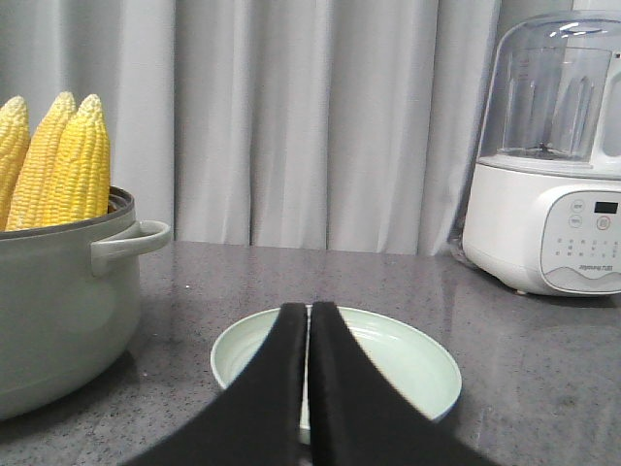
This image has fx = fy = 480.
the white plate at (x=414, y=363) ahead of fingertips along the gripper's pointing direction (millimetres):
239
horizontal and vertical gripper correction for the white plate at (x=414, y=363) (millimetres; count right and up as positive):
92, -195
